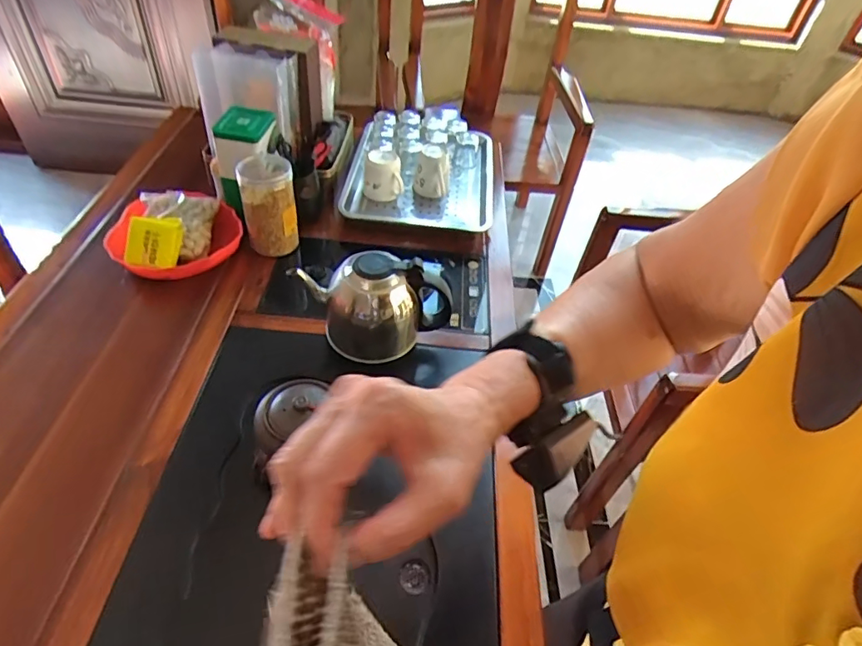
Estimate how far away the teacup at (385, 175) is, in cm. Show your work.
Edges: (382, 148), (382, 202)
True size ≈ 10.3 cm
Apparent size = 202 − 148 = 54 px
Focal length ≈ 530 px
Depth = focal length × true size / apparent size = 530 × 10.3 / 54 = 101.1 cm
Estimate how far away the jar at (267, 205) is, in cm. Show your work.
Edges: (260, 153), (280, 256)
True size ≈ 17.6 cm
Apparent size = √((280 − 260)² + (256 − 153)²) = 105 px
Depth = focal length × true size / apparent size = 530 × 17.6 / 105 = 88.8 cm
